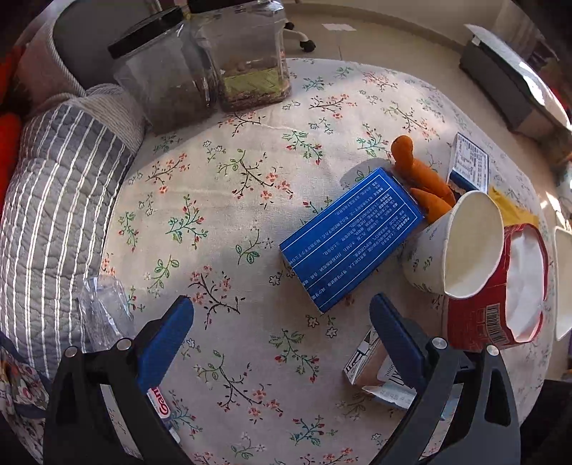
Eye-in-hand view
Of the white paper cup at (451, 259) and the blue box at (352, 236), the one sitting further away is the blue box.
